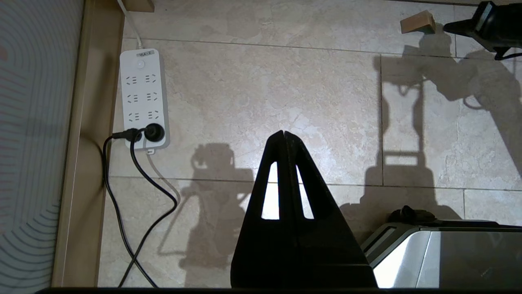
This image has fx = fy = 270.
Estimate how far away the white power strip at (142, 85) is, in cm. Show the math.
True size ~ 23.0 cm
Edges: (140, 49), (148, 151)
Apparent size = sqrt((148 - 140)**2 + (151 - 49)**2) = 102 px
Depth = focal length * true size / apparent size = 270 * 23.0 / 102 = 60.9 cm
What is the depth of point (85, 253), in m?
0.534
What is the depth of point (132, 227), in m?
0.589
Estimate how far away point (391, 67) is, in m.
0.658
